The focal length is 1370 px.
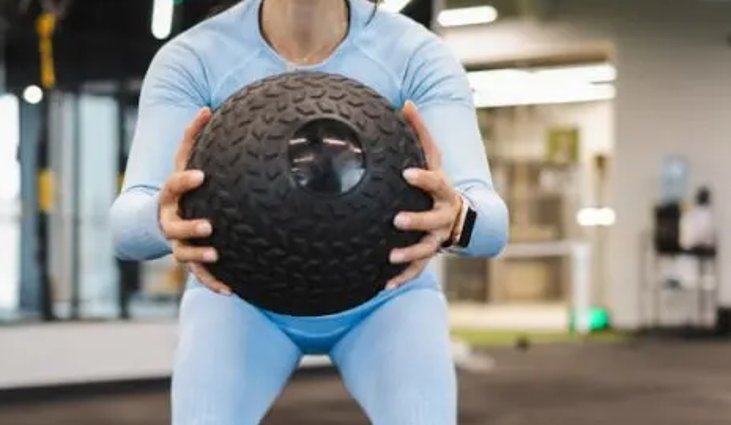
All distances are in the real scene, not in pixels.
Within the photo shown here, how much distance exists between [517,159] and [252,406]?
47.7ft

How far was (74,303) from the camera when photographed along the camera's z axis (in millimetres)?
8262

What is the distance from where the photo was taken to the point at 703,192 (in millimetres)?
12641

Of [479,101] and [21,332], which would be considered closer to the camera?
[21,332]

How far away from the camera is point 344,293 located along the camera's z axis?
5.18ft

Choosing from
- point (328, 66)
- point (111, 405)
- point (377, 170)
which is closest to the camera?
point (377, 170)

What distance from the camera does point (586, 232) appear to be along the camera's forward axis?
48.6ft

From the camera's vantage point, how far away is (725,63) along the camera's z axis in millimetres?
12926

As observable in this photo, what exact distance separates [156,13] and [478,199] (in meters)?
7.10

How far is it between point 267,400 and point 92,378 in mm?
6375

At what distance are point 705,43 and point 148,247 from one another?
39.2ft

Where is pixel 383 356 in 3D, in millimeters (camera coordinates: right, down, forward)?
(22, 180, 1703)

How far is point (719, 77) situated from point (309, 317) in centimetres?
1182

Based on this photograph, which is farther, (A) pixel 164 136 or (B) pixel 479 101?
(B) pixel 479 101

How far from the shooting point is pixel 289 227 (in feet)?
4.99

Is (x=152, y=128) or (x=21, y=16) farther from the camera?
(x=21, y=16)

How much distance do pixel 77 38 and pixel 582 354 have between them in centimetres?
473

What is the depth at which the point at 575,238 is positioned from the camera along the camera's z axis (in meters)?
15.5

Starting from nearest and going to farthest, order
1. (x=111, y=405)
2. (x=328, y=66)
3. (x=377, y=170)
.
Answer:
(x=377, y=170) < (x=328, y=66) < (x=111, y=405)

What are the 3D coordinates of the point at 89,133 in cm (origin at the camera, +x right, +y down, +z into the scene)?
(-168, -48, 830)

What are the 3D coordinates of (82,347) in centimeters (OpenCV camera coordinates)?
(-165, 78, 790)

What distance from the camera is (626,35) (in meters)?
13.5

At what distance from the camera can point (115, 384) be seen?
8.03 metres
